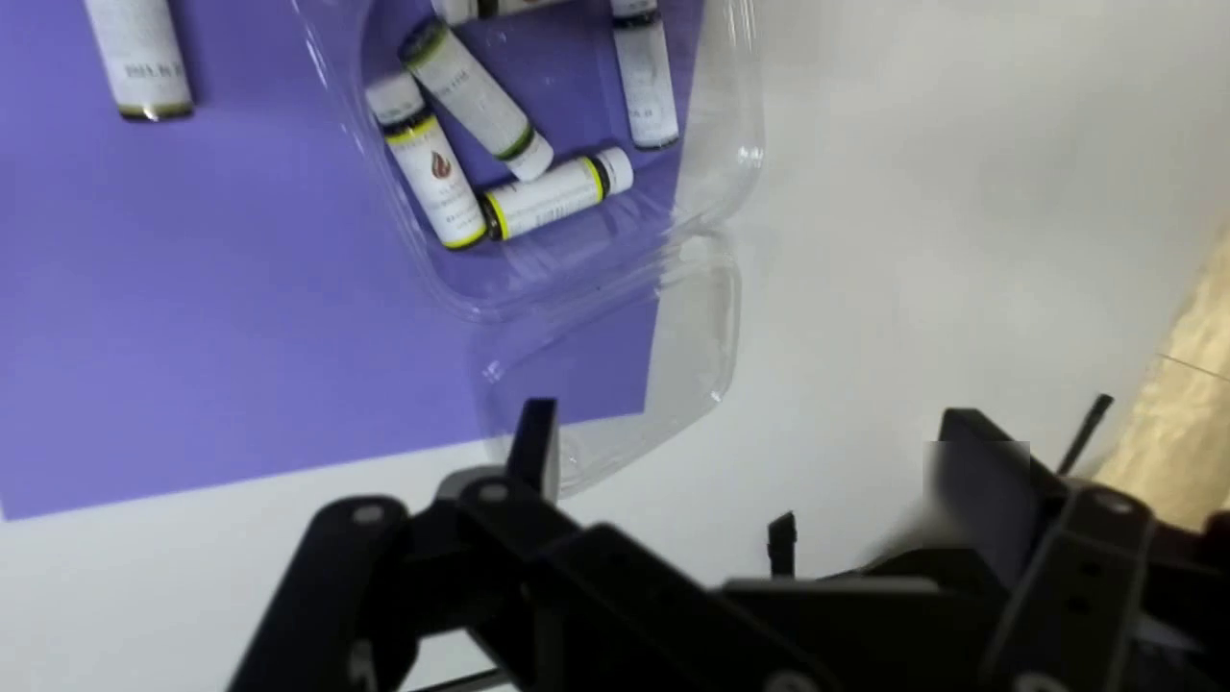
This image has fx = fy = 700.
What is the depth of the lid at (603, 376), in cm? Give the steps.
Physical size ≈ 18.5 cm
Opposite edges: (483, 431), (738, 315)
Size in the image = √((738 - 483)² + (431 - 315)²) = 280 px
Depth = focal length · physical size / size in the image = 700 · 18.5 / 280 = 46.2 cm
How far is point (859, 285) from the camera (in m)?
0.527
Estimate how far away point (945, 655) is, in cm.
8.5
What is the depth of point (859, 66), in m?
0.439
